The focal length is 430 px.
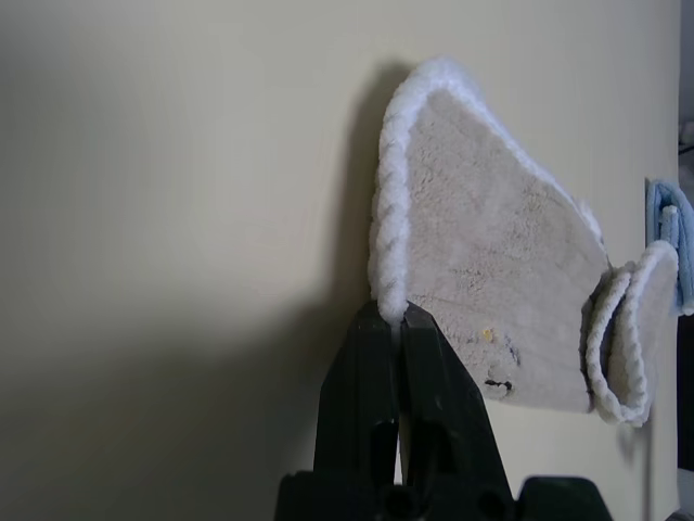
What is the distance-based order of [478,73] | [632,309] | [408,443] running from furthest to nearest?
[632,309]
[478,73]
[408,443]

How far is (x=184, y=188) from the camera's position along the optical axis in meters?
0.111

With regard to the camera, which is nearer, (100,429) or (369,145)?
(100,429)

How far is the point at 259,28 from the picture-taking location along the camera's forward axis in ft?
0.414

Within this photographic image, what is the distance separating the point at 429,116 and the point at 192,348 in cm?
10.4

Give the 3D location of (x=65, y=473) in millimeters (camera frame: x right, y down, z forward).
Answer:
(-61, 45, 93)

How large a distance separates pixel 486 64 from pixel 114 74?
0.201 m

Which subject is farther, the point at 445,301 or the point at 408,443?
the point at 445,301

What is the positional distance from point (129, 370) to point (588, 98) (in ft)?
1.412

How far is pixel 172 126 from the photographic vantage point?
0.108m

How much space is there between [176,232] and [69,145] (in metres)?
0.030

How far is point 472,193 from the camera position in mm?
164

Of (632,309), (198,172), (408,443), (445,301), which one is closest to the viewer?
(408,443)

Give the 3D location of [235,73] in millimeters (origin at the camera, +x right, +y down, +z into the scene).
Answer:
(-31, -54, 121)

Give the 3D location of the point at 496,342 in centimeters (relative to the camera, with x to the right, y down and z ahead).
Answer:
(6.4, 3.3, 18.2)

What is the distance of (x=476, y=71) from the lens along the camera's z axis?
0.226m

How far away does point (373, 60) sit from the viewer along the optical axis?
6.48 inches

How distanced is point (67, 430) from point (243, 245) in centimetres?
6.1

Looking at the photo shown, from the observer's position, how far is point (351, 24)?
0.508 ft

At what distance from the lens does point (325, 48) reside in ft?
0.478

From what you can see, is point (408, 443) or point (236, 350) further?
point (236, 350)

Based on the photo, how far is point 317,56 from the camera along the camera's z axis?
143 millimetres
